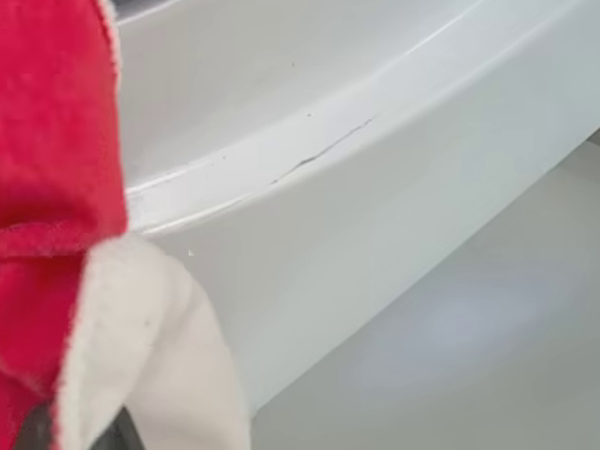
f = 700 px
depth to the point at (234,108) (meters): 0.23
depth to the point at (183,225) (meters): 0.24
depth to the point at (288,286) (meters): 0.31
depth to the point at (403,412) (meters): 0.73
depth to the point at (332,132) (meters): 0.24
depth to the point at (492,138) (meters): 0.28
